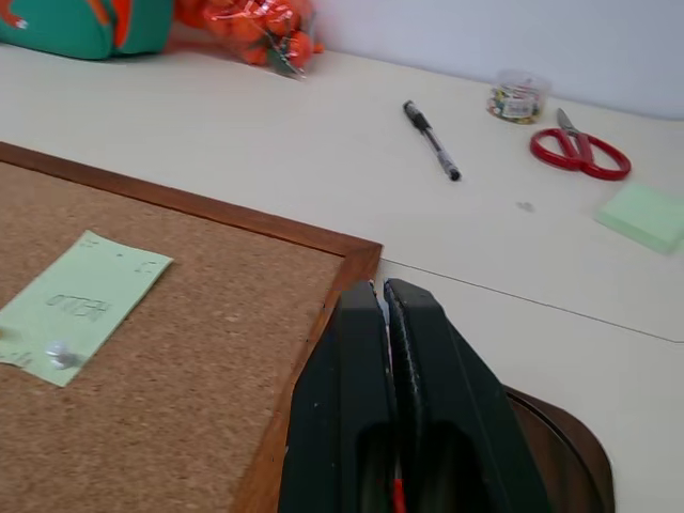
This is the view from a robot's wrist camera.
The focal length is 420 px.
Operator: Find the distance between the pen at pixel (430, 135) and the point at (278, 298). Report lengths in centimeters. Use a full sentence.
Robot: The segment joining the pen at pixel (430, 135) and the point at (278, 298) has a length of 25 cm.
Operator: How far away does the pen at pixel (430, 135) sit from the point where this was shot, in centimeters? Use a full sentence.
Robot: Along the camera's viewing axis, the pen at pixel (430, 135) is 39 cm out.
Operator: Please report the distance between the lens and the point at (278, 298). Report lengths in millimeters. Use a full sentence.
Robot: Along the camera's viewing axis, the point at (278, 298) is 207 mm out.
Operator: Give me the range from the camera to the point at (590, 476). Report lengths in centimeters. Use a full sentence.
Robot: The point at (590, 476) has a depth from the camera of 16 cm.
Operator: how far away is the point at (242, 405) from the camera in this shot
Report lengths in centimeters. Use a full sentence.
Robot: Seen from the camera, the point at (242, 405) lies at a depth of 16 cm.
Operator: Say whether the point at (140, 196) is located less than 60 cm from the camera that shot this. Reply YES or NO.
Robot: YES
